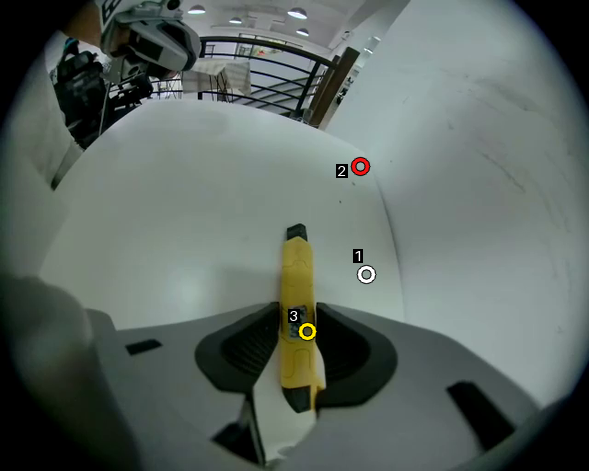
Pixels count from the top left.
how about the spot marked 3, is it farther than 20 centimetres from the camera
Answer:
no
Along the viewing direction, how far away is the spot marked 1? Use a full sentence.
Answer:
From the lens, the spot marked 1 is about 16.1 centimetres away.
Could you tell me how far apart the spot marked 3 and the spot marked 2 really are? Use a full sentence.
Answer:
In the real scene, the spot marked 3 and the spot marked 2 are separated by 32.0 centimetres, point to point.
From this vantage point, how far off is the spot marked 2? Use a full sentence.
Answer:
The depth of the spot marked 2 is 27.8 centimetres.
